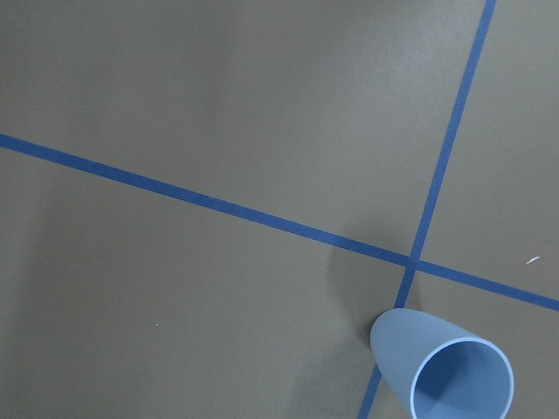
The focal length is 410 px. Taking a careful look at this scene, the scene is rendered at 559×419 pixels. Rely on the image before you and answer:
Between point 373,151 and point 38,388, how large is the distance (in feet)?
1.157

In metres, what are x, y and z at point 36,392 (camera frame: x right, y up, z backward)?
(-0.204, -0.152, -0.339)

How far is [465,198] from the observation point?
38.4cm

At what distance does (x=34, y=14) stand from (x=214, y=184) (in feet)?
0.635

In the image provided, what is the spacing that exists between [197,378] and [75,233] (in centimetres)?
16.3

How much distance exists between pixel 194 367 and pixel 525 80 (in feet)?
1.330

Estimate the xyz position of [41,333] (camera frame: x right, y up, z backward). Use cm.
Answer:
(-19.8, -10.1, -33.6)

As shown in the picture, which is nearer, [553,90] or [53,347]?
[53,347]

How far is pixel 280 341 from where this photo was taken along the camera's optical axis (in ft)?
1.203

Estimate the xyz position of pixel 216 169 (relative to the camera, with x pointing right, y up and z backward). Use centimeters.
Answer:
(-5.5, 3.6, -34.8)

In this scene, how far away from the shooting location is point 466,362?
0.323 metres

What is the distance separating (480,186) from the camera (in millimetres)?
385

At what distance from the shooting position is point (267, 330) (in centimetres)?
36.4

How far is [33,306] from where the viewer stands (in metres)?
0.334

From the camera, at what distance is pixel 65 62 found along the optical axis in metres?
0.325

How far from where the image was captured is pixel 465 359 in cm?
32.4

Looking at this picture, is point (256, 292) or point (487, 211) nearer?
point (256, 292)

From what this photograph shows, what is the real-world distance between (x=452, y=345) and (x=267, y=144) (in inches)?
9.04

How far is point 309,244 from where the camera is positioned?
365 mm

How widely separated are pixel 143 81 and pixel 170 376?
253mm

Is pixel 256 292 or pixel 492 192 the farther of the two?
pixel 492 192
